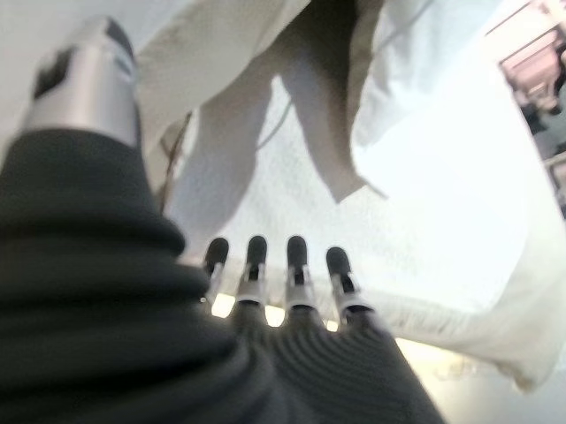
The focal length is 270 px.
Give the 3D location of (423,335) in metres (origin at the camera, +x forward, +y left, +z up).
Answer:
(0.538, -0.296, -0.270)

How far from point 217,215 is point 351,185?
20.0cm

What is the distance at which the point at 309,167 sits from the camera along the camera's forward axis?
0.372 meters

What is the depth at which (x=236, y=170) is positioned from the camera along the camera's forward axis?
32.7 cm

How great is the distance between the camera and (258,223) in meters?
0.339

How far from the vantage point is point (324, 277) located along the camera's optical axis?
383 millimetres

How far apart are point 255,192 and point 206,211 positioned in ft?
0.211

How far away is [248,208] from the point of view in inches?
13.10

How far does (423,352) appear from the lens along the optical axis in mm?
781

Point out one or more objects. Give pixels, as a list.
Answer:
- hanging cloth [292,132]

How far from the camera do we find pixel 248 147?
1.107ft

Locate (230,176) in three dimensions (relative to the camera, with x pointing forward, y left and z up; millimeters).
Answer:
(323, 42, 20)

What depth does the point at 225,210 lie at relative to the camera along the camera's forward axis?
1.049ft
